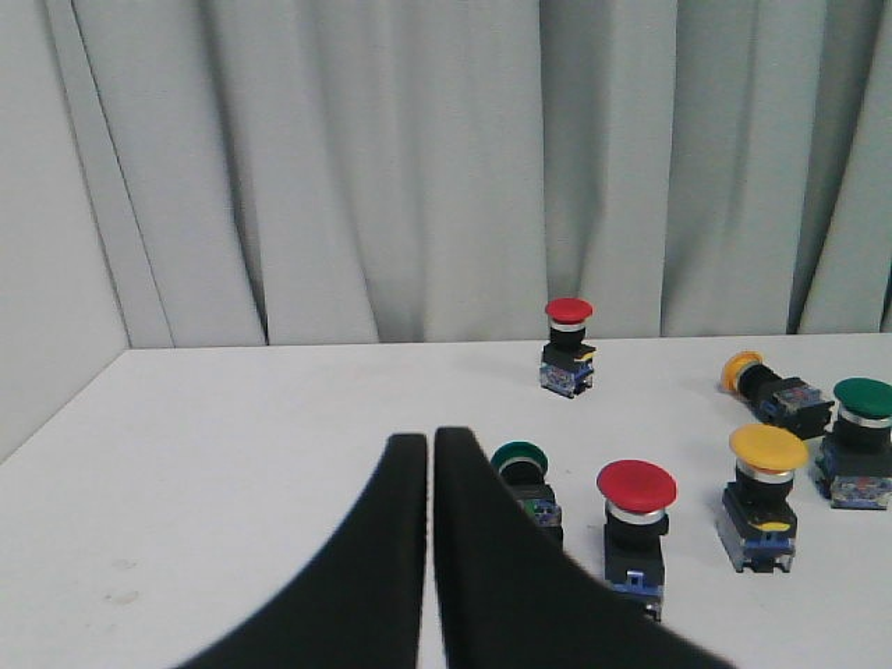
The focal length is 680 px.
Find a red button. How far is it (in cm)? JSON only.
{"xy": [636, 487], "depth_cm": 35.9}
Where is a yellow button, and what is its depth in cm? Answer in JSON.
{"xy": [767, 446], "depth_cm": 36.2}
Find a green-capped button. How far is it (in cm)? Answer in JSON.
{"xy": [866, 397], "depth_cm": 40.7}
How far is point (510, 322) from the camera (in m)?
0.676
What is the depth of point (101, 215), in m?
0.645
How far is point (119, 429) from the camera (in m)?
0.558
